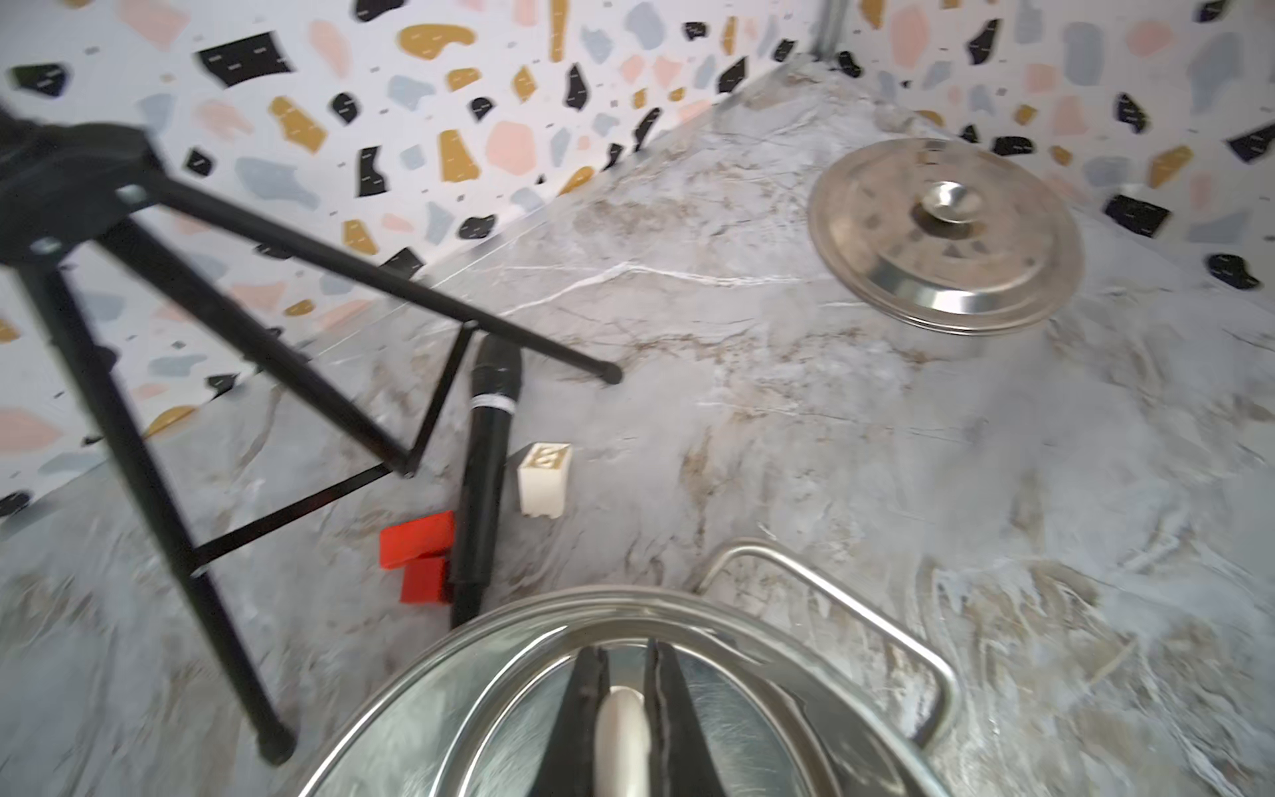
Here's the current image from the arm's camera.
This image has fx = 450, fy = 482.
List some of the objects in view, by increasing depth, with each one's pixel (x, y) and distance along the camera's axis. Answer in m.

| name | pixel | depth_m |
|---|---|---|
| red block | [425, 580] | 0.321 |
| white block | [542, 474] | 0.345 |
| red block | [433, 535] | 0.348 |
| black microphone | [497, 371] | 0.379 |
| metal pot lid | [957, 237] | 0.447 |

